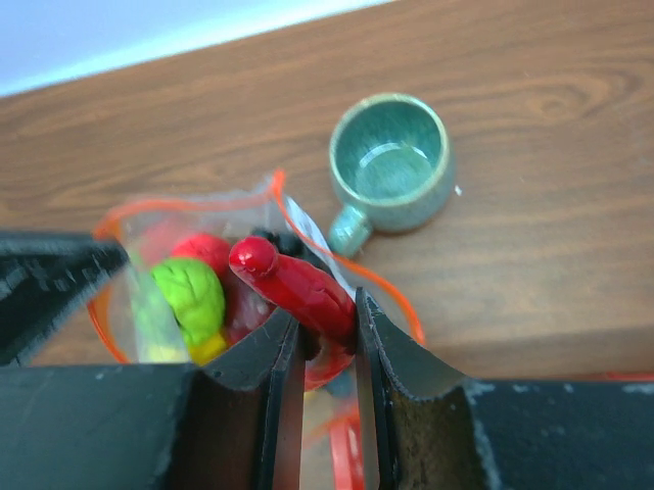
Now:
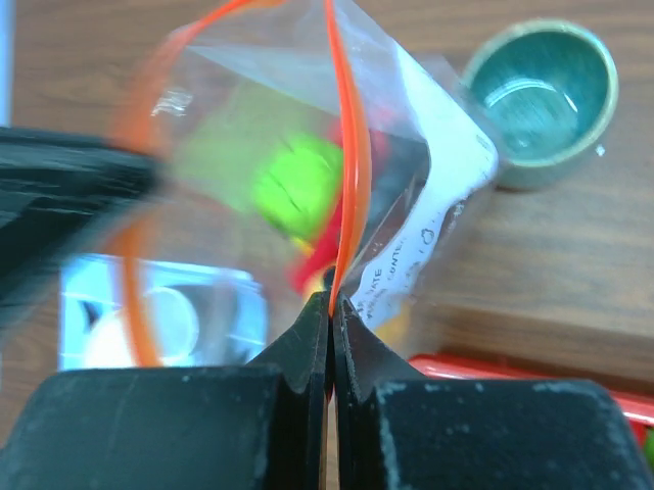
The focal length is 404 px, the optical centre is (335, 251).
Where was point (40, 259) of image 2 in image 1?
moved
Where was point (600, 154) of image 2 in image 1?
[459, 194]
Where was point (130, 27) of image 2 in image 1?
[21, 153]
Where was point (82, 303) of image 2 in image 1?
out of view
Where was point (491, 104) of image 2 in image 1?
[363, 167]
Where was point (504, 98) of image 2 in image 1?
[372, 161]
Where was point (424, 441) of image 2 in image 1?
on the gripper
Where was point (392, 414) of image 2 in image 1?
on the gripper
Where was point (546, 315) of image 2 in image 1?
[455, 339]
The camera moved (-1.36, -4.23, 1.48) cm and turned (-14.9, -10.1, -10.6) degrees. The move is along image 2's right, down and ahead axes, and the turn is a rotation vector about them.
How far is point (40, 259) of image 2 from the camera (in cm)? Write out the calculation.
Same point in image 1: it moved, so can't triangulate
Estimated depth ≈ 11.4 cm
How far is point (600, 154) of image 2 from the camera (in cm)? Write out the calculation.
Same point in image 1: (459, 194)
Lens distortion: small
Without the rotation = (459, 194) rotated by (14.9, 10.1, 10.6) degrees = (575, 107)
Disparity in y = 107 - 154 = -47 px
Pixels from centre = 107 - 251 = -144 px
Depth = (focal length · move down - pixels from centre · move ahead) / disparity = (404 · (-4.23) - (-144) · 1.48) / (-47) = (-1708.92 - (-213.12)) / (-47) = -1495.8 / (-47) = 31.8 cm
